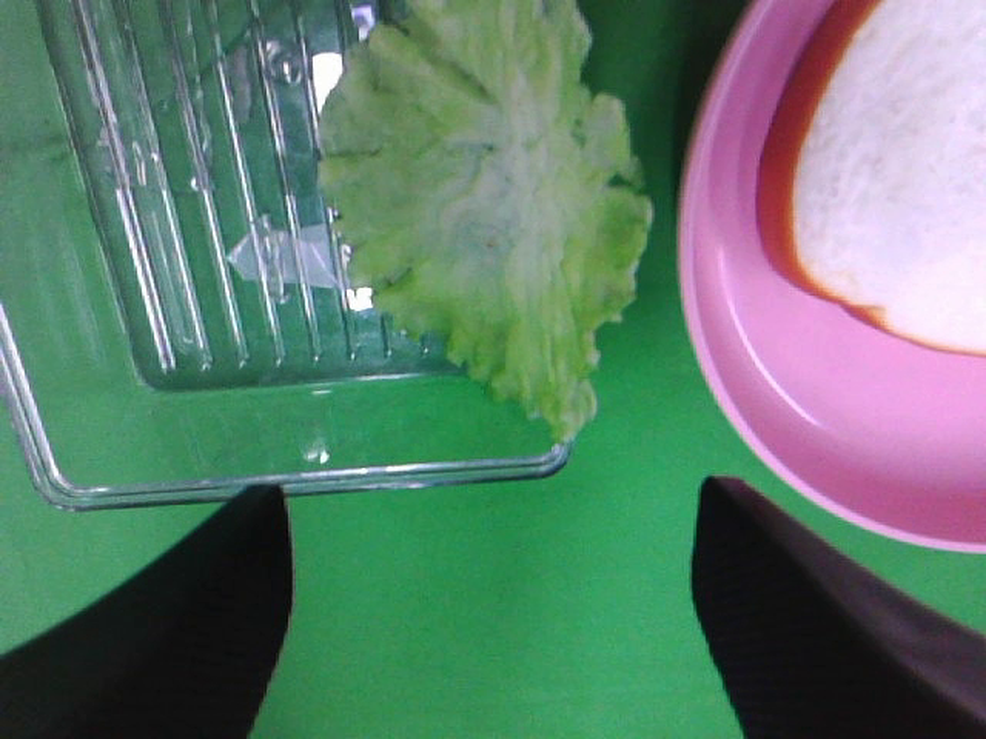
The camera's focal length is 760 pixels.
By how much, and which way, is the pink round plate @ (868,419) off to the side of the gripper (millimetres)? 116 millimetres right
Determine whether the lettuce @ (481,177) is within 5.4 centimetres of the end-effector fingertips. No
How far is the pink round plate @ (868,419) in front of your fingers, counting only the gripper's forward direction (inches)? Around 4.1 inches
